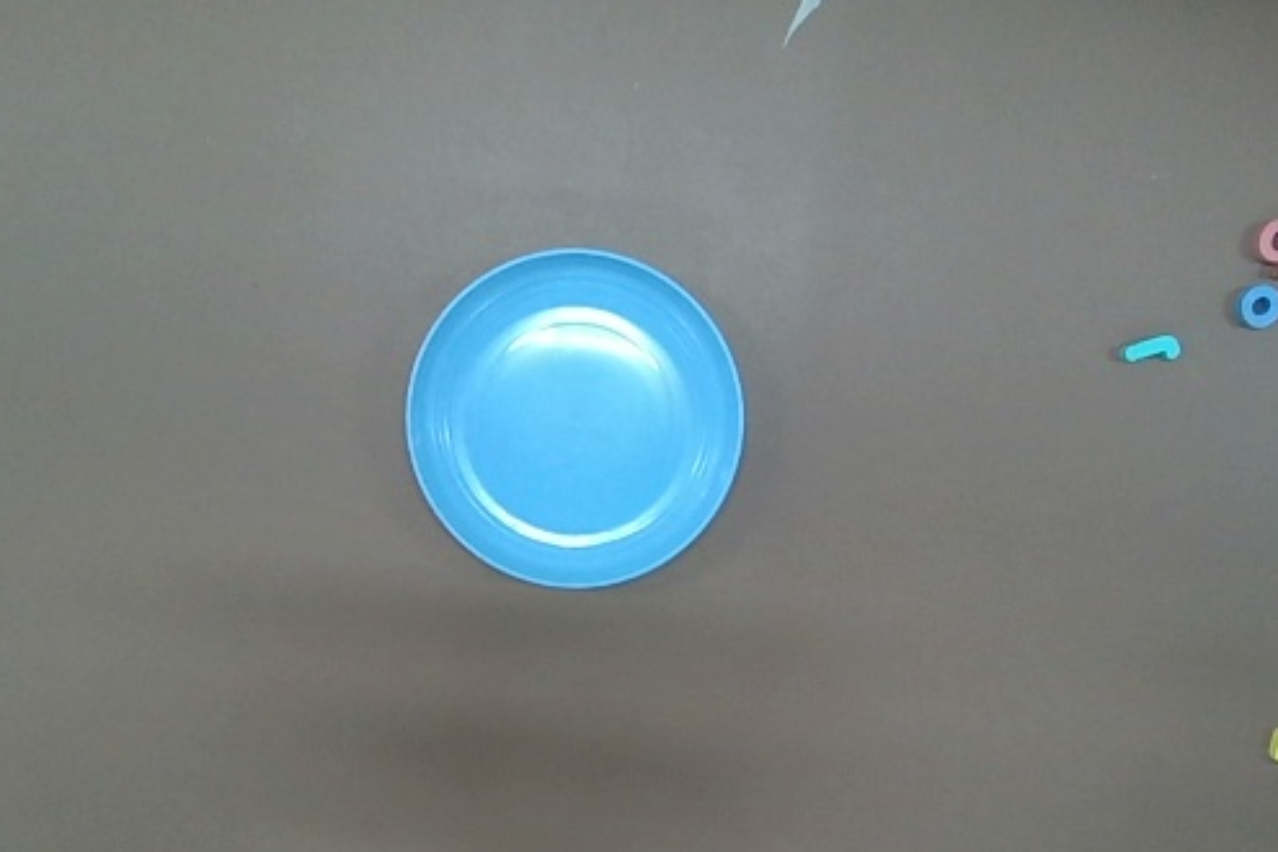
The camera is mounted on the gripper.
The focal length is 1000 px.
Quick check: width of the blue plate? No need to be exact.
around 198 millimetres

